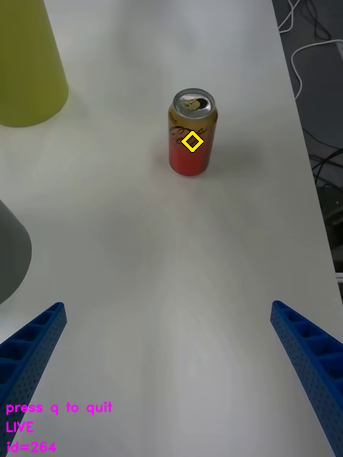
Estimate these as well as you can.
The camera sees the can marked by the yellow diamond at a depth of 0.364 m.
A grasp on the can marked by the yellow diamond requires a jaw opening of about 0.060 m.
